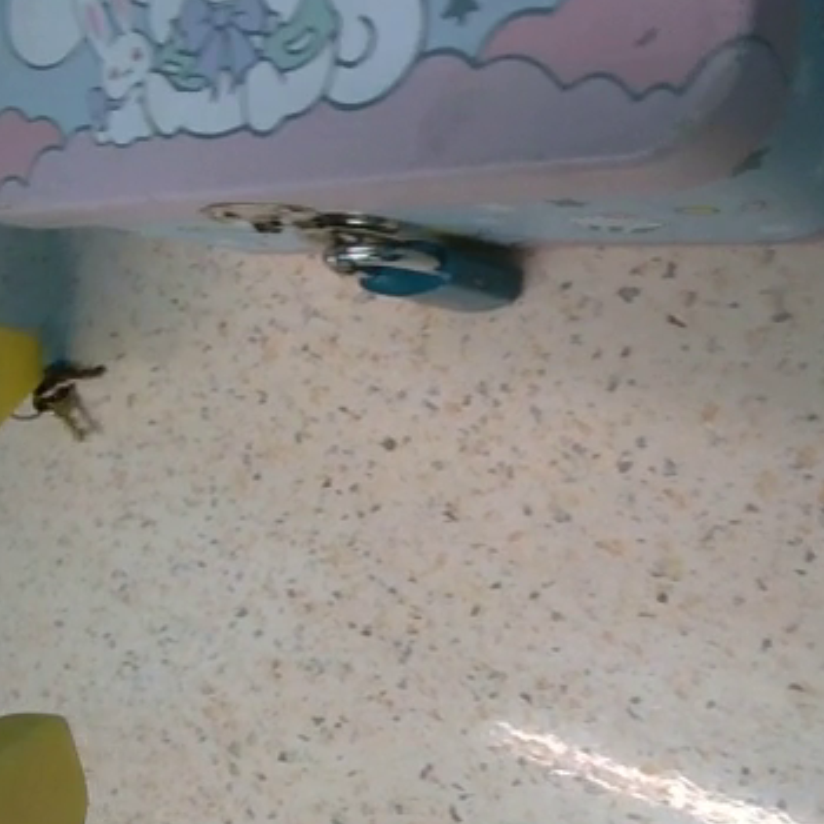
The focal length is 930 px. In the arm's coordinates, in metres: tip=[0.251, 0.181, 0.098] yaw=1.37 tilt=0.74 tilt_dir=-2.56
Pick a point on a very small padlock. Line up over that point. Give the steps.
Very small padlock: at (436, 274)
Going straight down, the gripper lands at: (798, 621)
Offset right in the image ≈ -0.061 m
Offset up in the image ≈ 0.066 m
Image right, in the arm's axes = (cos(yaw), sin(yaw)) = (cos(1.37), sin(1.37)) = (0.199, 0.980)
Image up, in the arm's axes = (-sin(yaw), cos(yaw)) = (-0.980, 0.199)
Move = offset right × image right + offset up × image up = -0.061 × (0.199, 0.980) + 0.066 × (-0.980, 0.199) = (-0.077, -0.047) m
Goal = tip + move = (0.251, 0.181) + (-0.077, -0.047) = (0.174, 0.134) m
Distance to move = √((-0.077)² + (-0.047)²) = 0.090 m
Lined up already (within 0.02 m)? 0.090 ≥ 0.02, so no
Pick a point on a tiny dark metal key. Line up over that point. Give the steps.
Tiny dark metal key: at (67, 396)
Going straight down, the gripper lands at: (798, 621)
Offset right in the image ≈ -0.235 m
Offset up in the image ≈ 0.050 m
Image right, in the arm's axes = (cos(yaw), sin(yaw)) = (cos(1.37), sin(1.37)) = (0.199, 0.980)
Image up, in the arm's axes = (-sin(yaw), cos(yaw)) = (-0.980, 0.199)
Move = offset right × image right + offset up × image up = -0.235 × (0.199, 0.980) + 0.050 × (-0.980, 0.199) = (-0.096, -0.220) m
Goal = tip + move = (0.251, 0.181) + (-0.096, -0.220) = (0.155, -0.039) m
Distance to move = √((-0.096)² + (-0.220)²) = 0.240 m
Lined up already (within 0.02 m)? 0.240 ≥ 0.02, so no
